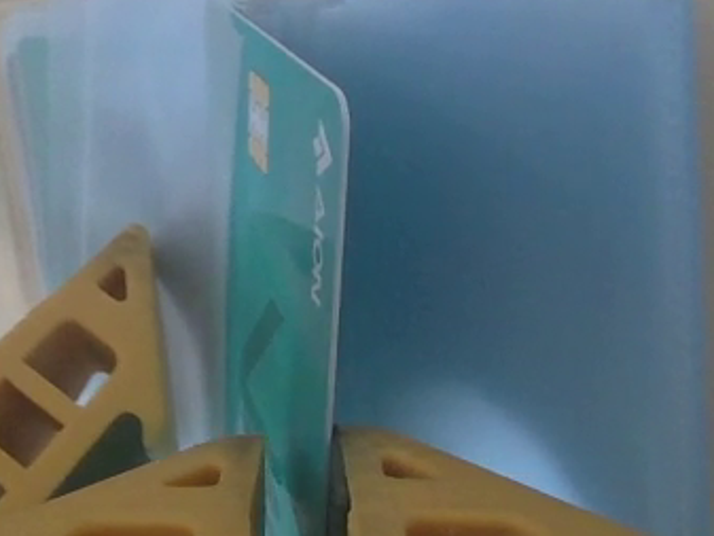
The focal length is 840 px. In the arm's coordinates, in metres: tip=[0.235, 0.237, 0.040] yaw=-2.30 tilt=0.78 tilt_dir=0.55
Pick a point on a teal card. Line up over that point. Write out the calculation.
Teal card: pixel (287, 238)
Where the gripper would land: (308, 464)
Error right in the image ≈ -0.011 m
Error up in the image ≈ 0.023 m
Image right, in the arm's axes = (cos(yaw), sin(yaw)) = (cos(-2.30), sin(-2.30)) = (-0.666, -0.746)
Image up, in the arm's axes = (-sin(yaw), cos(yaw)) = (0.746, -0.666)
Move = error right · image right + error up · image up = -0.011 · (-0.666, -0.746) + 0.023 · (0.746, -0.666) = (0.024, -0.007) m
Target = tip + move = (0.235, 0.237) + (0.024, -0.007) = (0.259, 0.230) m
Distance to move = √(0.024² + (-0.007)²) = 0.025 m
Lined up before moving (within 0.02 m)? 0.025 ≥ 0.02, so no
